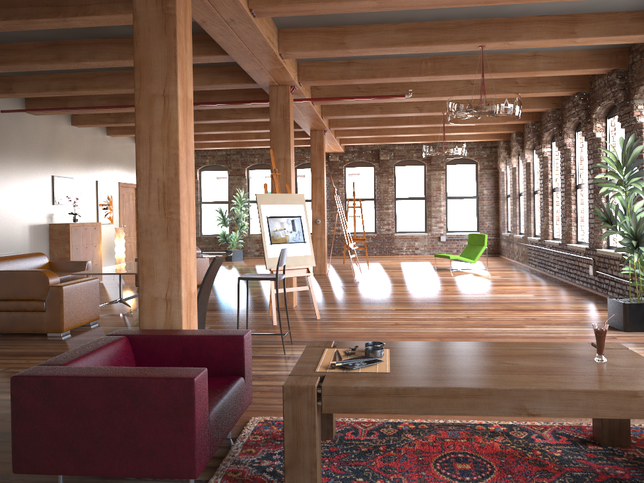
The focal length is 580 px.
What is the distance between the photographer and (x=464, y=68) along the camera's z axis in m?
7.71

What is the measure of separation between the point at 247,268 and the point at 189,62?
10578 millimetres

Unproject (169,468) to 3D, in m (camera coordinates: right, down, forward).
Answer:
(-0.67, 0.99, 2.60)

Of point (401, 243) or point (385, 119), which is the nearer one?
point (385, 119)

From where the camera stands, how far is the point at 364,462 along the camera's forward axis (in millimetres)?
3041

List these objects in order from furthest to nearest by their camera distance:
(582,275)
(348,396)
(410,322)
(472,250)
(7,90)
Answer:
(472,250) > (582,275) > (7,90) > (410,322) > (348,396)

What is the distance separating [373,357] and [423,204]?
47.5ft

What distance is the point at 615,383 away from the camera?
2523mm

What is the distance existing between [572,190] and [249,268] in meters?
7.59

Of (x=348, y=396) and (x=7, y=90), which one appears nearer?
(x=348, y=396)

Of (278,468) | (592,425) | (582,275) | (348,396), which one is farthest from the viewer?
(582,275)

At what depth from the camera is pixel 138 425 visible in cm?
260

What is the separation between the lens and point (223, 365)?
11.4ft

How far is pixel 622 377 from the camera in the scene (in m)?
2.62

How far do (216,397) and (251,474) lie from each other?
1.34 ft

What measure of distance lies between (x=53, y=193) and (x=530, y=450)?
392 inches

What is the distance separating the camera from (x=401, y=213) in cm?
1721

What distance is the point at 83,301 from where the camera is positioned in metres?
6.87

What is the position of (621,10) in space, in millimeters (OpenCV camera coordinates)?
(3170, -2437, 6075)

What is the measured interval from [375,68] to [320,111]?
2.98m

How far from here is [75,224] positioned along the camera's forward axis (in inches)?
426

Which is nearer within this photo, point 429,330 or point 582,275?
point 429,330

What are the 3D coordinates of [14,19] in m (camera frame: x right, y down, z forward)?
(-2.81, -2.03, 5.29)
